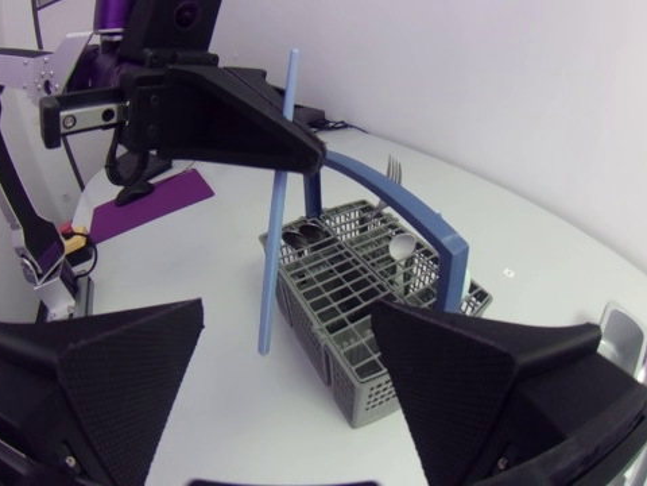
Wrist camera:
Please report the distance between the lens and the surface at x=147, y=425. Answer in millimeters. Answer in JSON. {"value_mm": 60}
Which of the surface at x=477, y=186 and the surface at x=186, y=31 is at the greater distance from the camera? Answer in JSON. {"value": "surface at x=477, y=186"}
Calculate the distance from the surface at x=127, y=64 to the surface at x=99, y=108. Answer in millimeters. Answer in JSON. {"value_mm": 61}
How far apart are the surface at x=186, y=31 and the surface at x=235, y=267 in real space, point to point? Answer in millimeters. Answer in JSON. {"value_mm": 402}
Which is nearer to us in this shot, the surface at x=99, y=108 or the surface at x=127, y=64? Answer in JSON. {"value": "surface at x=99, y=108"}
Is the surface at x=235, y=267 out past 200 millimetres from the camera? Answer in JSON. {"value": true}
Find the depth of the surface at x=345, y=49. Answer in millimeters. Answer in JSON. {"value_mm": 880}
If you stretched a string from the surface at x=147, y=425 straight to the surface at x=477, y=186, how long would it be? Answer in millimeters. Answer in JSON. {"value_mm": 739}
